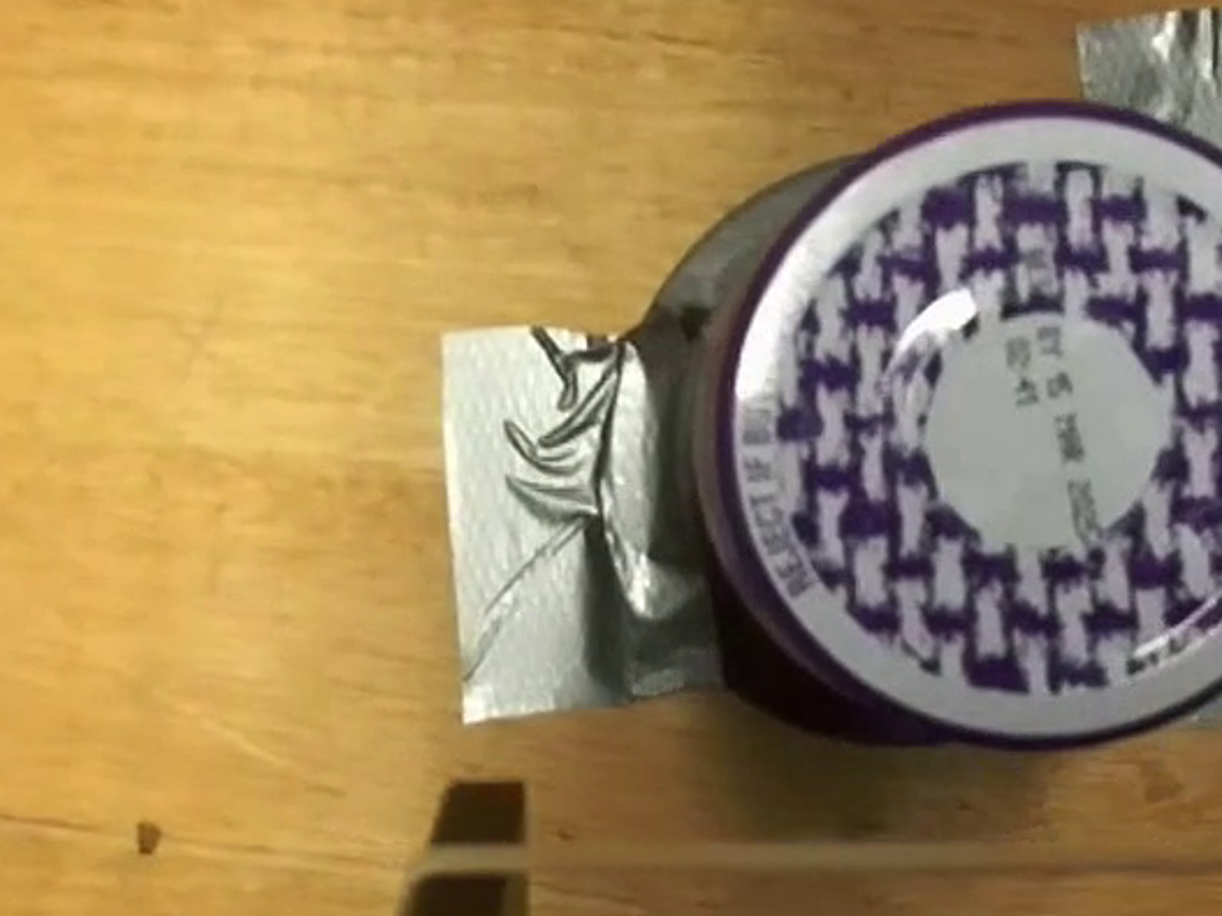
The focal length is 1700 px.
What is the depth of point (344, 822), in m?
0.312
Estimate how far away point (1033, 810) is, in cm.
30.9
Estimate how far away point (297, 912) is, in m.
0.313
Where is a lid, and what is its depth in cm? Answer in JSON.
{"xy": [1039, 439], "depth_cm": 17.1}
